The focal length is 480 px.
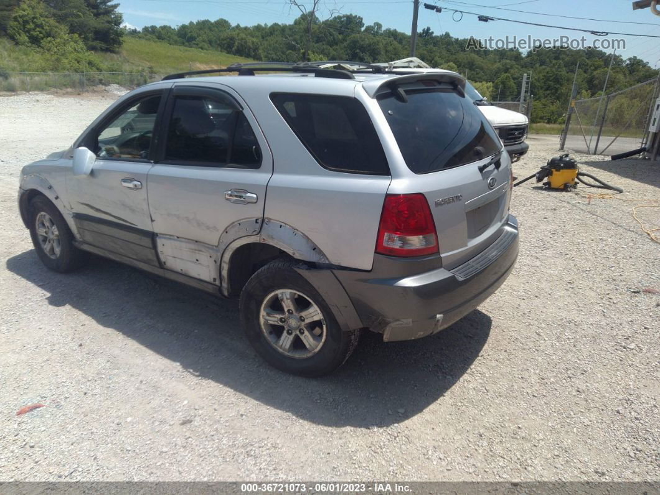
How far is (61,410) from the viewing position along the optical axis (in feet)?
9.98

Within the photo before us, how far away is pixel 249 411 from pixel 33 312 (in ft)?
8.29

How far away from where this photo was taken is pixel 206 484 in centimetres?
248

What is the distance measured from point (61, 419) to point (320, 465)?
1637 mm

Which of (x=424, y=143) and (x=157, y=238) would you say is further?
(x=157, y=238)

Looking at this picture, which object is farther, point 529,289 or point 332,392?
point 529,289

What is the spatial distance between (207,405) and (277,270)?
963mm

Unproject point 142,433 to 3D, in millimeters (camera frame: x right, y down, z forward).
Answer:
(-1100, 1091, 2838)

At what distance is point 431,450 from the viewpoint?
271 centimetres

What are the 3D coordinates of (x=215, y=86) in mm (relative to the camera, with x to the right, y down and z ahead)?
(-837, -1176, 3547)

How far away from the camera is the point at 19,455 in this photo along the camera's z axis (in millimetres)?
2680

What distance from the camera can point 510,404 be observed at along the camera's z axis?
3.08 metres

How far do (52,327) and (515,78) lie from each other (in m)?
60.4

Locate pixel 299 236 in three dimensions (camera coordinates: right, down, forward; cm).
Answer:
(-19, -7, 303)

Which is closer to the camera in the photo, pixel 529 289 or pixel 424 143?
pixel 424 143

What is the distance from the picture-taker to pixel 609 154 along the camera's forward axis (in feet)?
47.8

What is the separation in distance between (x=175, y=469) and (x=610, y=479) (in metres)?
2.27

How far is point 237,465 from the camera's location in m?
2.60

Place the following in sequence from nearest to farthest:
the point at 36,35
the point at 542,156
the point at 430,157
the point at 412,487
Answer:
1. the point at 412,487
2. the point at 430,157
3. the point at 542,156
4. the point at 36,35

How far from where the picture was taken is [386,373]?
11.2 feet

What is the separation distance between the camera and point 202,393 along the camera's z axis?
321cm

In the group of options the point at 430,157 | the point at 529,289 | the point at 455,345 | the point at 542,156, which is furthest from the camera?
the point at 542,156

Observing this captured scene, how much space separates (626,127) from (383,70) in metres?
14.0
